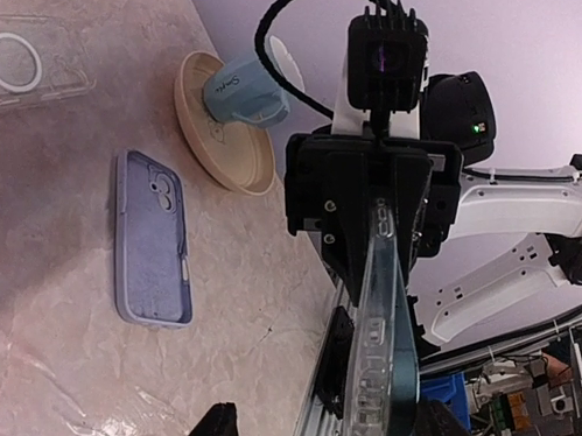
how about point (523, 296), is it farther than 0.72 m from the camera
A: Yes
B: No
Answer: B: No
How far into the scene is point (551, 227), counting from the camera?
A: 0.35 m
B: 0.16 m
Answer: A: 0.35 m
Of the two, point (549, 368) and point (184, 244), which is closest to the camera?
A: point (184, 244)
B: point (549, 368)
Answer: A: point (184, 244)
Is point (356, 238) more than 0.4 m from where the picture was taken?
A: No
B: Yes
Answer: A: No
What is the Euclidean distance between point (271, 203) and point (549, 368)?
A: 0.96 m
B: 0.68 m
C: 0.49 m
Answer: B: 0.68 m
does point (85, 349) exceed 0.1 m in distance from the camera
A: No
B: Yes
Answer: B: Yes
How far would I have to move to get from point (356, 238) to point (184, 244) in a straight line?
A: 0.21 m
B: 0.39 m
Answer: A: 0.21 m
